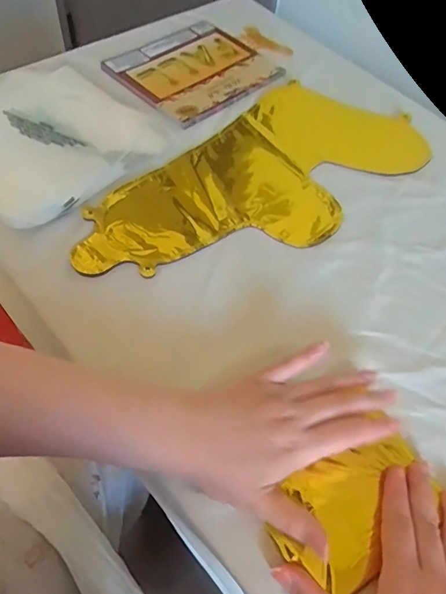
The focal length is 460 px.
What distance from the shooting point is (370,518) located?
0.335 meters

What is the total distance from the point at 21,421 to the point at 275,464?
177 millimetres

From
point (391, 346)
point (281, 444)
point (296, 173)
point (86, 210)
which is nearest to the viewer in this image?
point (281, 444)

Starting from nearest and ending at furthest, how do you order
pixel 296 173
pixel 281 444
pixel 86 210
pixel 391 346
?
1. pixel 281 444
2. pixel 391 346
3. pixel 86 210
4. pixel 296 173

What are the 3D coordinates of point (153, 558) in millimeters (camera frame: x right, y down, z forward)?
(-100, 377, 659)

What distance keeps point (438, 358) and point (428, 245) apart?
5.45 inches

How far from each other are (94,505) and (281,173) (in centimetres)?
46.2

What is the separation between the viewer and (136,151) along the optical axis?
1.719 ft

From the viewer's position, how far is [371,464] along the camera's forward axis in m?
0.356

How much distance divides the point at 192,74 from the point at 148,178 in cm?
21.6

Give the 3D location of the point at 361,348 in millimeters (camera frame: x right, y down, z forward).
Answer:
(124, 46, 410)

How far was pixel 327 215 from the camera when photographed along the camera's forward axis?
50.1 cm

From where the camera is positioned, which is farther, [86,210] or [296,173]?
[296,173]

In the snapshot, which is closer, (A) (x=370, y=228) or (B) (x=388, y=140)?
(A) (x=370, y=228)

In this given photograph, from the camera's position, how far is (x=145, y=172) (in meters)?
0.510

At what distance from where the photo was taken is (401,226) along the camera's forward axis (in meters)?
0.504

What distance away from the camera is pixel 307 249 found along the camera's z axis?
1.527ft

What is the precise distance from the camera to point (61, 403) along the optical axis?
322 mm

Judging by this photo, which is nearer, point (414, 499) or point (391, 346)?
point (414, 499)

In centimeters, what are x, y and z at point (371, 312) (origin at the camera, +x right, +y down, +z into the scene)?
(14.1, 1.5, 43.4)

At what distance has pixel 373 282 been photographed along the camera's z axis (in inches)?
17.98

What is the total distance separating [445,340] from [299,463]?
20.1 centimetres

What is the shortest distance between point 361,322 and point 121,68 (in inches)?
18.72
